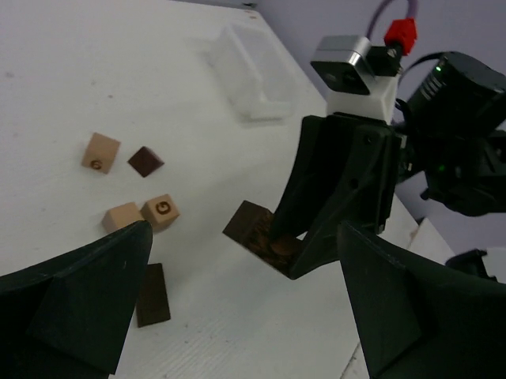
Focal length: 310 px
Does the dark brown block @ (145, 161) measure less than 1.8 inches from side to side? Return a boolean. True
For the plain tan block @ (118, 217) and the dark brown block @ (145, 161), whose distance to the camera is larger? dark brown block
Estimate the distance from the camera to the plain tan cube @ (103, 148). Report lengths in inches. 13.5
